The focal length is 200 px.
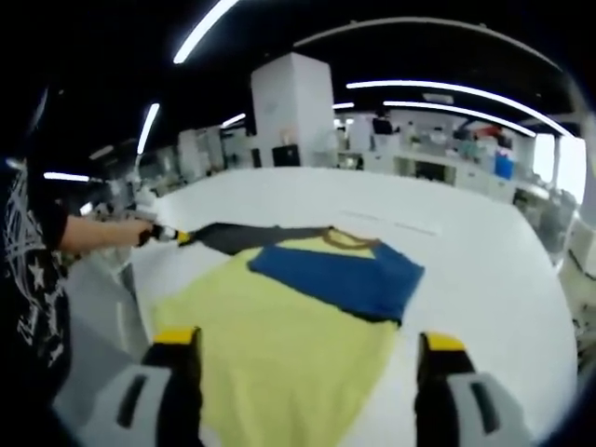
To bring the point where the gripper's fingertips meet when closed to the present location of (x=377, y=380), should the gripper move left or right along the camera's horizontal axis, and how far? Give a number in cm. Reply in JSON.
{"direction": "right", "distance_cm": 6.8}

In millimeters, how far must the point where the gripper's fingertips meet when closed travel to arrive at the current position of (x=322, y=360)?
111

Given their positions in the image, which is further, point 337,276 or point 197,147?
point 197,147

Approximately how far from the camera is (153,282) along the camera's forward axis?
350 mm

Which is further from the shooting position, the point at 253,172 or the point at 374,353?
the point at 253,172

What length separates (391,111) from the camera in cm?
487.2

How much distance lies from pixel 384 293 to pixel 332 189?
607 millimetres

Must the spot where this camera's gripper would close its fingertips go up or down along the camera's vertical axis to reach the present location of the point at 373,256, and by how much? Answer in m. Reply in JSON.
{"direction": "up", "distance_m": 0.028}

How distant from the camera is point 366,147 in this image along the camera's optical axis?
7.356ft

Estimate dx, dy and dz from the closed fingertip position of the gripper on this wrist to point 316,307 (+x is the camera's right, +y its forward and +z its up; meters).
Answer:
(0.004, 0.147, -0.040)

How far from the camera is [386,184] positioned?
0.819 m

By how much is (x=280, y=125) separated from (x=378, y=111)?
14.053 ft

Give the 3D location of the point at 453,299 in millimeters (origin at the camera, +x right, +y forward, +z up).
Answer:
(238, 242, -92)

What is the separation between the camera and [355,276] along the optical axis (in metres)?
0.319

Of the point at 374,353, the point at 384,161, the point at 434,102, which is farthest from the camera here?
the point at 434,102

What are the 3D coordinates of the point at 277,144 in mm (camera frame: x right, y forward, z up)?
(-463, 2860, 1572)

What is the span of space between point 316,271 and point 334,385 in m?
0.201

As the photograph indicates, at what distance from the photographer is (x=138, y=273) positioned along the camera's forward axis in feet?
1.268

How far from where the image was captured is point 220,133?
16.436ft

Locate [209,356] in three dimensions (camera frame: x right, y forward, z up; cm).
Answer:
(-12.9, 20.7, -15.3)

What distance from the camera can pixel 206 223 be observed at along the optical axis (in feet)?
2.030

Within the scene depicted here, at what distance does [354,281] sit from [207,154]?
6.271 meters

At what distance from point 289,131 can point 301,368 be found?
3.054 m

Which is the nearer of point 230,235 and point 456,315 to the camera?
point 456,315

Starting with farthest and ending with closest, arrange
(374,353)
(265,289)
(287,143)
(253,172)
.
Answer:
(287,143)
(253,172)
(265,289)
(374,353)

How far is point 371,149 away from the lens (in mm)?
2260

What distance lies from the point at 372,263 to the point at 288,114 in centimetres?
293.9
